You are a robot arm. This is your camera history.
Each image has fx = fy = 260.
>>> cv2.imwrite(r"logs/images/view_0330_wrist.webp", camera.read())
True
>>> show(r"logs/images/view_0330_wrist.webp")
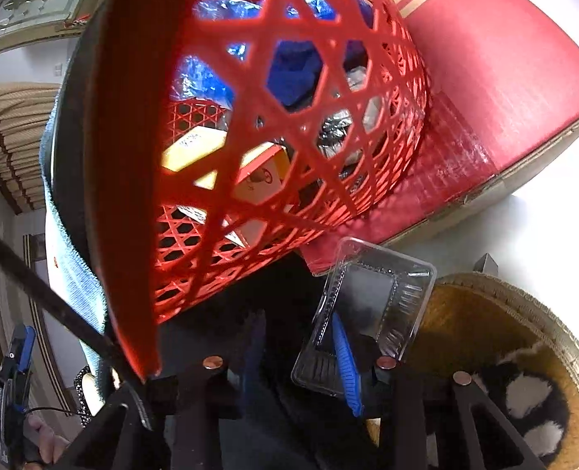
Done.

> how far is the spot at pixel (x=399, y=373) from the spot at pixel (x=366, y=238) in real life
About 10.9 cm.
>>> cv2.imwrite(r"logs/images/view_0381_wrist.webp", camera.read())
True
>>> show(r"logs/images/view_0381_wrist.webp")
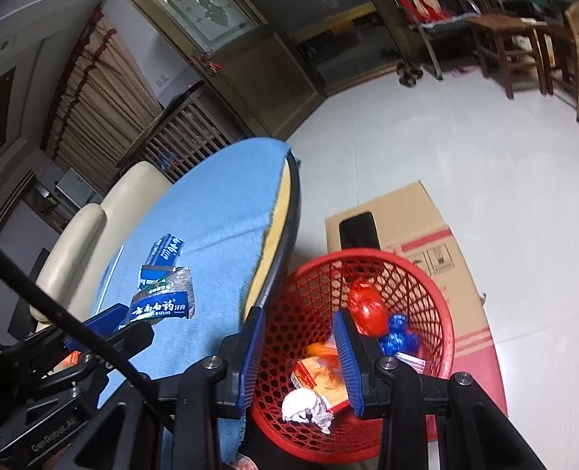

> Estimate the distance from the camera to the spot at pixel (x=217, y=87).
About 160.0 cm.
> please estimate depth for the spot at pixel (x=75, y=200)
About 297.8 cm.
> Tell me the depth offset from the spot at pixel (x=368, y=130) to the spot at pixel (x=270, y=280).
About -120.9 cm.
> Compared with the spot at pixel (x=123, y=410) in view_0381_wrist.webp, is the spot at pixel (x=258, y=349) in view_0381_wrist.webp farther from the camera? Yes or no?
Yes.
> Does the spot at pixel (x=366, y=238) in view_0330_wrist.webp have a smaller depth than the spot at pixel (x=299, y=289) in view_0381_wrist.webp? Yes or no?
Yes.
